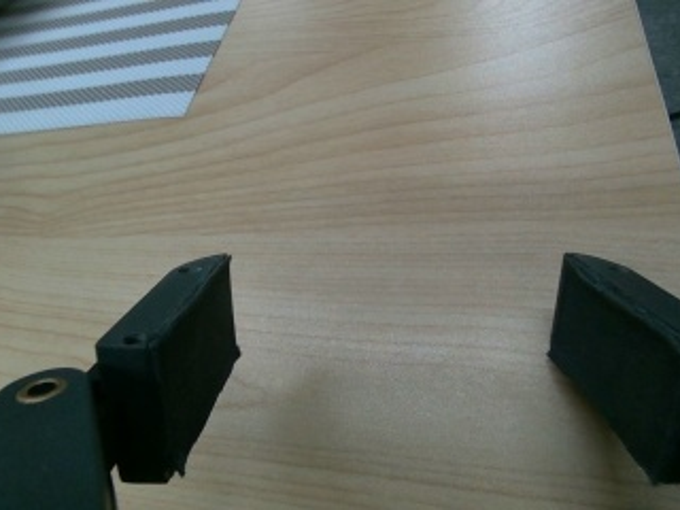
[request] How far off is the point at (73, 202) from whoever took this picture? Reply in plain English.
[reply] As far as I can tell, the point at (73, 202) is 18cm from the camera.
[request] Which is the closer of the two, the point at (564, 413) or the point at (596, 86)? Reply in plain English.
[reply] Between the point at (564, 413) and the point at (596, 86), the one that comes first in depth is the point at (564, 413).
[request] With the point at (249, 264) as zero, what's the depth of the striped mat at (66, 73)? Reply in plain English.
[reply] Along the optical axis, the striped mat at (66, 73) is offset behind the point at (249, 264) by 9cm.
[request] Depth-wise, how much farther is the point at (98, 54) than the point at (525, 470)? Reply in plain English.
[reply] The depth of the point at (98, 54) minus the depth of the point at (525, 470) comes out to 14cm.
